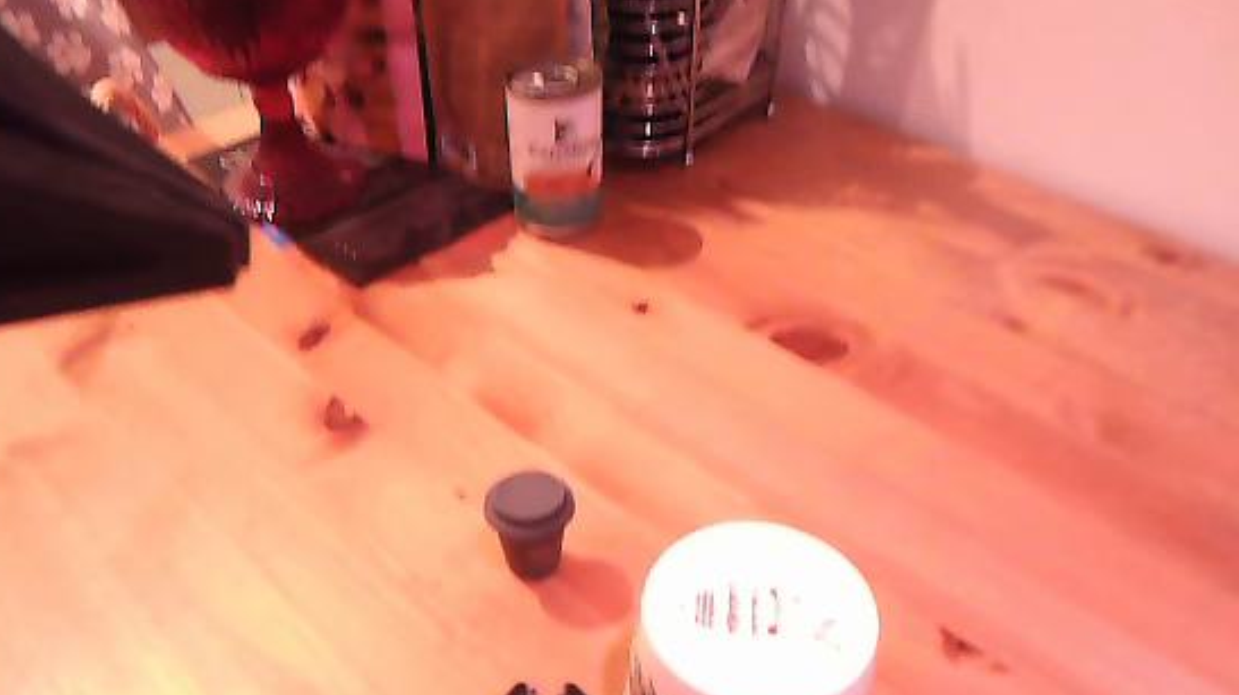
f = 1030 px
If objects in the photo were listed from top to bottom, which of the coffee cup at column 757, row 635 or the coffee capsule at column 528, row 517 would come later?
the coffee cup

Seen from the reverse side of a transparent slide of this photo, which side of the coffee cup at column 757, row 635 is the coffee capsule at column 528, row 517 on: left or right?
right

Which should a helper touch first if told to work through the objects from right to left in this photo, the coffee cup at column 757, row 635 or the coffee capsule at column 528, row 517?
the coffee cup

